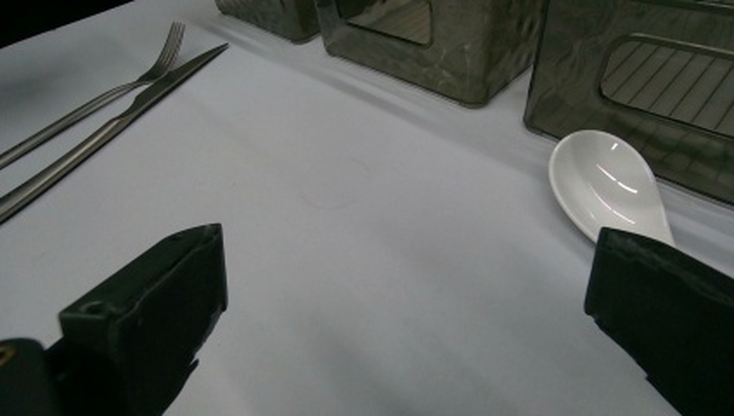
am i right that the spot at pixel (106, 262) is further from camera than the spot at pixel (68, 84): no
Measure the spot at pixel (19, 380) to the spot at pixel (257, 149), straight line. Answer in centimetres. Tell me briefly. roughly 19.9cm
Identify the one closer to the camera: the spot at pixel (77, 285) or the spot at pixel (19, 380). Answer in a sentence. The spot at pixel (19, 380) is closer.
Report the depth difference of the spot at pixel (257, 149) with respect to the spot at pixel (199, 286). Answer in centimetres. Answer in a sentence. It's 16.2cm farther away.
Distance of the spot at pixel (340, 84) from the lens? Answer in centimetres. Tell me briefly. Around 27.1cm.
